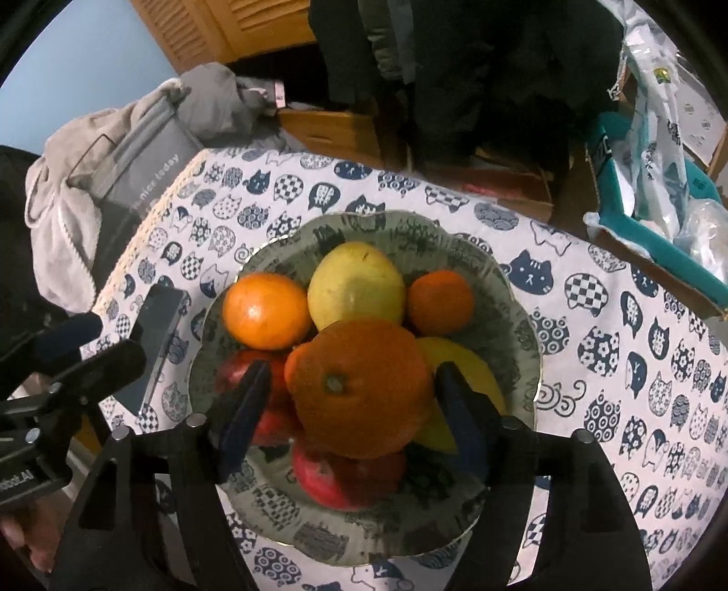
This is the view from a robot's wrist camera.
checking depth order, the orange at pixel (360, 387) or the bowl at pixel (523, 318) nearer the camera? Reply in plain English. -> Checking the orange at pixel (360, 387) against the bowl at pixel (523, 318), the one with less depth is the orange.
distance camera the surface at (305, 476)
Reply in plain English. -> The surface at (305, 476) appears at a camera distance of 136 mm.
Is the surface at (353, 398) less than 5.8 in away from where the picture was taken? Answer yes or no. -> Yes.
